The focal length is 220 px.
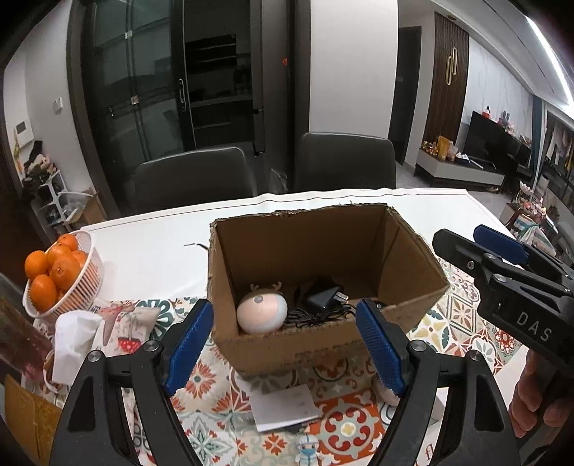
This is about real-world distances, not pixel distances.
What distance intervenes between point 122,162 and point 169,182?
1114 mm

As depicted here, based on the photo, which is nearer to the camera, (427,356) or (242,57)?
(427,356)

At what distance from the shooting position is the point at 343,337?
18.2 cm

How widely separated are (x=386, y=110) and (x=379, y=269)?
1.369 m

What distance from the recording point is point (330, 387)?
23.8 centimetres

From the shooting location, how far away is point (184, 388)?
230 millimetres

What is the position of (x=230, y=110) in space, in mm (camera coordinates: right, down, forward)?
(-747, -1843, 2575)

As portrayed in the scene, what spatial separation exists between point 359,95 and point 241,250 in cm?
133.5

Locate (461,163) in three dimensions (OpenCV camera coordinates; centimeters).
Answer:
(216.6, -98.7, 193.0)

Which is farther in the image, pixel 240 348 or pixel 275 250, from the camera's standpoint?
pixel 275 250

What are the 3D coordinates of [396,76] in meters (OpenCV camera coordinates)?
(1.607, -2.406, 2.166)

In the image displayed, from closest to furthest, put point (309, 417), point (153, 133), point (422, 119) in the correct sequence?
point (309, 417) < point (153, 133) < point (422, 119)

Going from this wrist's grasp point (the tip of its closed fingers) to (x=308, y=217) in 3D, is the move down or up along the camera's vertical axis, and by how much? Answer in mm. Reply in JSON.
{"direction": "up", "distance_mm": 66}

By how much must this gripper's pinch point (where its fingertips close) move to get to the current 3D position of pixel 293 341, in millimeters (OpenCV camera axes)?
(7, 43, 34)

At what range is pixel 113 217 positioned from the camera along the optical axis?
4.436 feet

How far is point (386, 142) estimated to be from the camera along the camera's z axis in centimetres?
69.6

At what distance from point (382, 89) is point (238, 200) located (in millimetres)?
1261

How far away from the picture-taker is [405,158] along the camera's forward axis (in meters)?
2.542

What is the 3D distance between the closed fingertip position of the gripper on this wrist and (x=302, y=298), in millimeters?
190

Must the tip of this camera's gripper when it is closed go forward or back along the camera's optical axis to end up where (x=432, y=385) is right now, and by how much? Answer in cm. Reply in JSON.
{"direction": "back", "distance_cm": 8.1}

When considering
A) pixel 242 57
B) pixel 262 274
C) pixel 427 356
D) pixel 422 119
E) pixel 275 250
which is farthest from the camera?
pixel 242 57

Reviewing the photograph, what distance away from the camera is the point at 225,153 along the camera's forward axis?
563 mm

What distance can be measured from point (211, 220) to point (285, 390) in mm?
400

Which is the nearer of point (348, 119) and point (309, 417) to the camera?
point (309, 417)

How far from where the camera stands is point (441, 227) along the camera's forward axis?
481mm

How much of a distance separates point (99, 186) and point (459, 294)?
1959mm

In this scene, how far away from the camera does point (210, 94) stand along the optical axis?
2458mm
